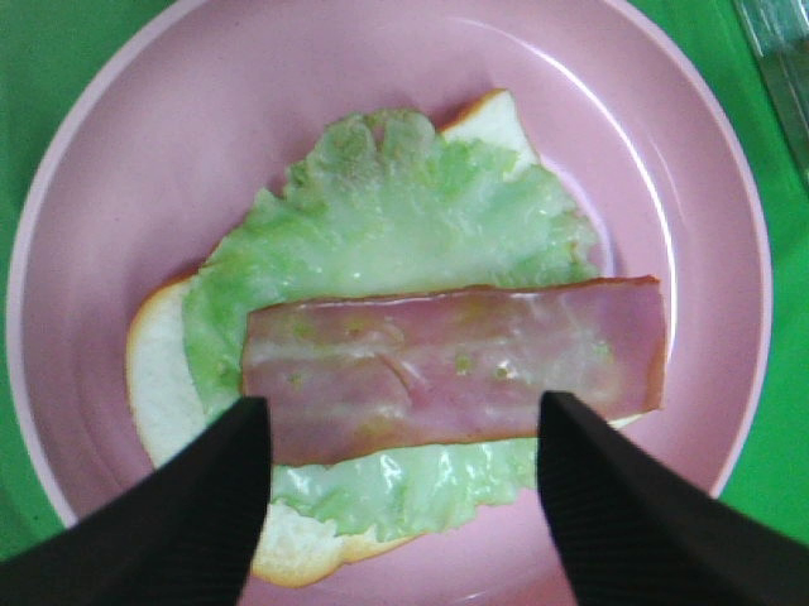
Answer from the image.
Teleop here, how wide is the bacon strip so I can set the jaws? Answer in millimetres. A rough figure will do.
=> about 43mm
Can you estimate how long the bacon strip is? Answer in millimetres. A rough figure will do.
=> about 117mm
